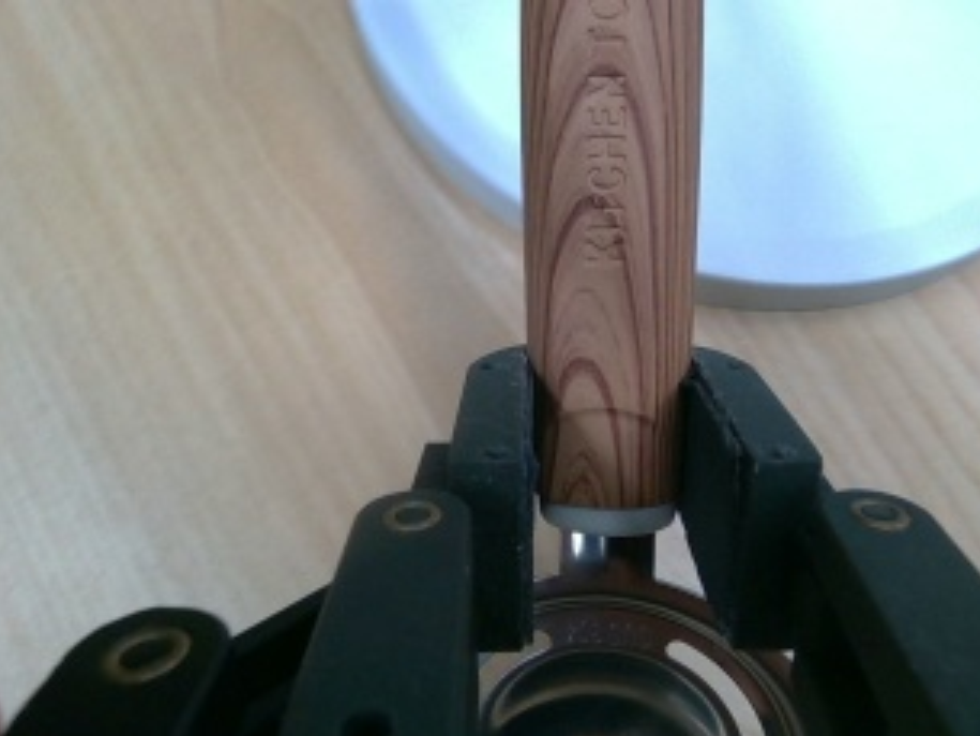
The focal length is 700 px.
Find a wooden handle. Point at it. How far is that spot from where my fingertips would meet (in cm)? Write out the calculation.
Where the fingertips would meet: at (619, 426), depth: about 11.2 cm
Wooden handle: at (608, 49), depth: about 8.4 cm
Ahead = object depth - fingertip depth = 8.4 - 11.2 = -2.8 cm
Right of the fingertips: about -0.3 cm
Down from the fingertips: about -4.7 cm
Distance = sqrt(ahead^2 + right^2 + down^2) = sqrt((-2.8)^2 + (-0.3)^2 + (-4.7)^2) = 5.5 cm
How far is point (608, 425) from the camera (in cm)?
9.1
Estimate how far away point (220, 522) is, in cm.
13.9
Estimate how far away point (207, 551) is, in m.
0.137
